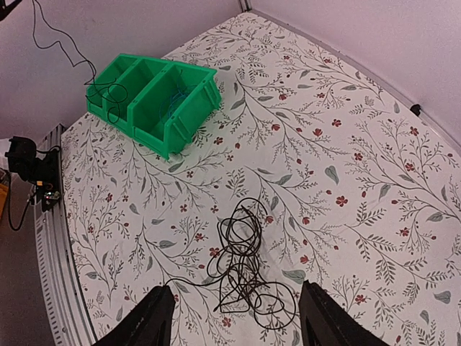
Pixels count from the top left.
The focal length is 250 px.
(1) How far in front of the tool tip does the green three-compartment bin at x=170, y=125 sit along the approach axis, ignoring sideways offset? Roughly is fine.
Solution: 32 cm along the approach axis.
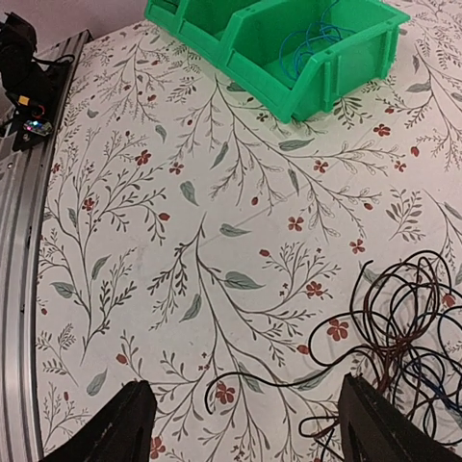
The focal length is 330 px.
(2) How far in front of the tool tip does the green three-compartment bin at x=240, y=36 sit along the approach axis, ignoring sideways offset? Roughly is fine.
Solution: 31 cm along the approach axis.
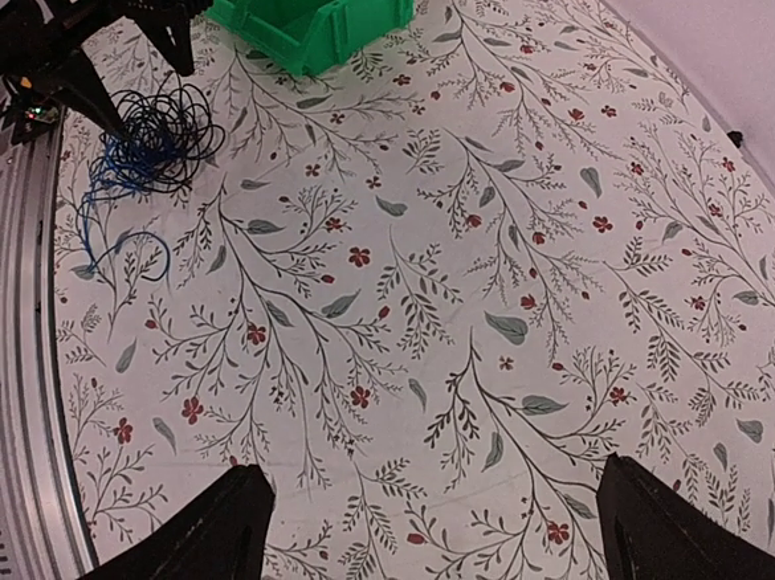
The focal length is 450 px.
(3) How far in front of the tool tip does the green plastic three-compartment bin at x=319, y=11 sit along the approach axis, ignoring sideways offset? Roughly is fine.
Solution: 36 cm along the approach axis.
